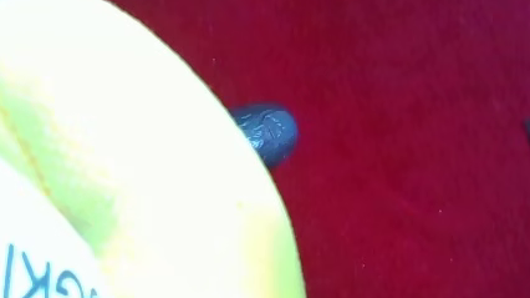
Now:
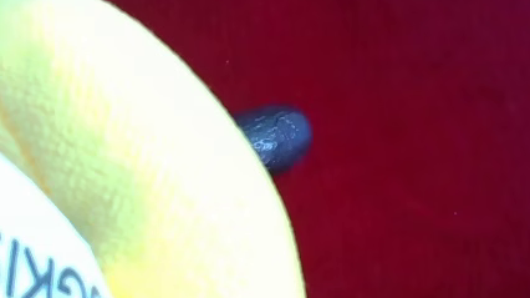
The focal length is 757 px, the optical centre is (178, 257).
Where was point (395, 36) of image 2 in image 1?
[381, 35]
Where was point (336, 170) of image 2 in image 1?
[323, 168]
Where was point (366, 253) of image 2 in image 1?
[353, 251]
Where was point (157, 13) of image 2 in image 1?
[143, 11]
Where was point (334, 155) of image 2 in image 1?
[320, 153]
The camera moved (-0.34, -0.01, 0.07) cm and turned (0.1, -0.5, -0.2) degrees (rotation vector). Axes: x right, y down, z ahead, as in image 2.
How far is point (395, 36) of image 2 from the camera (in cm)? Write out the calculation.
Same point in image 1: (381, 35)
Lens distortion: small
With the camera's turn undone = (381, 35) rotated by (-0.1, 0.5, 0.2) degrees = (389, 37)
Parallax in x = 389 − 395 = -6 px, too small to triangulate
Estimated depth ≈ 53.2 cm
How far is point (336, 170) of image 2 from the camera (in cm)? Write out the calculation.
Same point in image 1: (323, 168)
Lens distortion: small
With the camera's turn undone = (323, 168) rotated by (-0.1, 0.5, 0.2) degrees = (330, 170)
Parallax in x = 330 − 336 = -6 px, too small to triangulate
Estimated depth ≈ 49.3 cm
